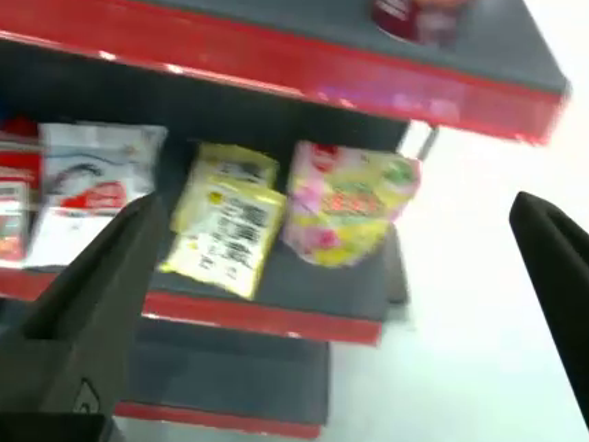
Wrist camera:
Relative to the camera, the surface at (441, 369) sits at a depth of one hundred seventeen centimetres.
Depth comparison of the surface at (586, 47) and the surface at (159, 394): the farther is the surface at (586, 47).
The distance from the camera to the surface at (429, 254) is one hundred thirty-seven centimetres.
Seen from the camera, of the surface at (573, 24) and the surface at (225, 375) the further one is the surface at (573, 24).
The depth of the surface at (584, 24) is two hundred forty-six centimetres.
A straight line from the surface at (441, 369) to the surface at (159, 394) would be seventy-one centimetres long.
